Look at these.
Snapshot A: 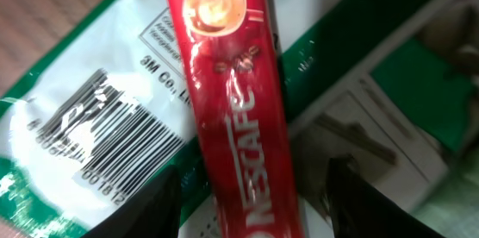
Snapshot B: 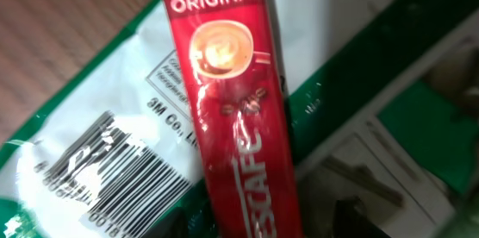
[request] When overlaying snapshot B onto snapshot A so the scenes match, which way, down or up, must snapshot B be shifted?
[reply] Up
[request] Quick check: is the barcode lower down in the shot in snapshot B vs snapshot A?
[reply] Yes
